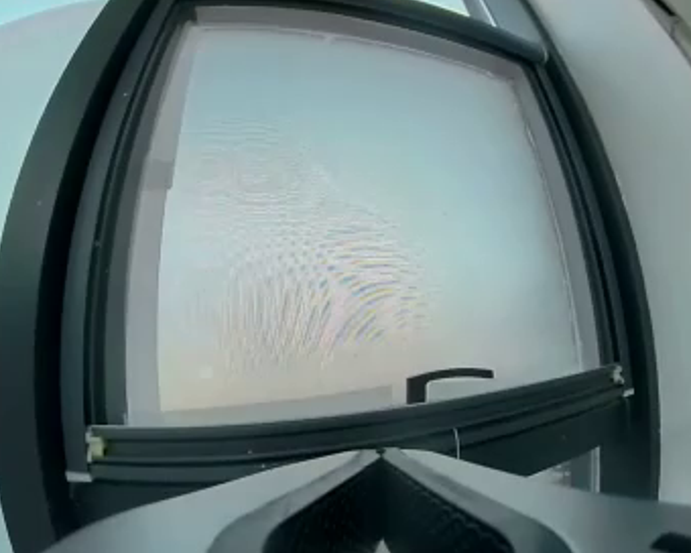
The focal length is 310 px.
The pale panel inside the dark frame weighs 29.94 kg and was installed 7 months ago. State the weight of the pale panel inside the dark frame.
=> The pale panel weighs 29.94 kg.
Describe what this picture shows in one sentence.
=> A wide-angle view shows a pale, mostly blank panel in a dark frame, with rippled moiré lines across it, a dark bar along its lower edge, and part of a gripper at the bottom.
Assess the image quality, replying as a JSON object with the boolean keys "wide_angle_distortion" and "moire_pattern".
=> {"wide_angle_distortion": true, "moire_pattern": true}
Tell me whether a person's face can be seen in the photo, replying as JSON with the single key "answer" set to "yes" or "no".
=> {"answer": "no"}
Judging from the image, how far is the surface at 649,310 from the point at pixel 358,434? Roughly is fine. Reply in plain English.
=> Straight-line distance, the surface at 649,310 to the point at pixel 358,434: 58 centimeters.
